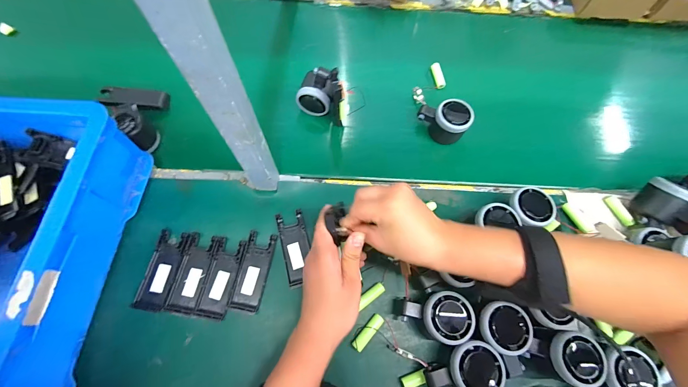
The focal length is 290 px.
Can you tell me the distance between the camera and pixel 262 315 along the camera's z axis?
0.375 meters

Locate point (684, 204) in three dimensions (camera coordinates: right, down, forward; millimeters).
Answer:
(473, 16, 405)

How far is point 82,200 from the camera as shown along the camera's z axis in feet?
1.083

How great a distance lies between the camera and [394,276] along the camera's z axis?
1.344ft

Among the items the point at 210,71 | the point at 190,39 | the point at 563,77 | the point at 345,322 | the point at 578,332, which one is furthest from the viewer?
the point at 563,77

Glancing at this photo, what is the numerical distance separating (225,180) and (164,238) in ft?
0.383

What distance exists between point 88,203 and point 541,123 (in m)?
1.412

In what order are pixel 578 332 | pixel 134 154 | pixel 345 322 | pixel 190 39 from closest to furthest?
pixel 190 39 → pixel 345 322 → pixel 578 332 → pixel 134 154

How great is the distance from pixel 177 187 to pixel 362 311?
0.330m

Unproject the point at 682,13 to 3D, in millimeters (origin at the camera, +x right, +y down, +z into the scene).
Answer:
(747, -398, 644)

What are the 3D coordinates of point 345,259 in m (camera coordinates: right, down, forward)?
(0.001, 0.067, 0.294)

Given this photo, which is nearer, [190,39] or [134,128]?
[190,39]

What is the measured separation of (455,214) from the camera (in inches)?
17.83

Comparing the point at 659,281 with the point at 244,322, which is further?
the point at 244,322

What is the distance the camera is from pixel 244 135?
0.982 ft

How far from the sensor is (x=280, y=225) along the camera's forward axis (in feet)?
1.370

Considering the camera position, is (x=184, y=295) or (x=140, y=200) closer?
(x=184, y=295)

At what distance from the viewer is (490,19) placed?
0.953m

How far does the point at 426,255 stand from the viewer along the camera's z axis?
27.8 cm

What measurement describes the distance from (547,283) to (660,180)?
35.7 centimetres

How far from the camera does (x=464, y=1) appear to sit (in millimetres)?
635

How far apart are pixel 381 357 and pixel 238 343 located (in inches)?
7.05

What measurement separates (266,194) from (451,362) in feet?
1.073
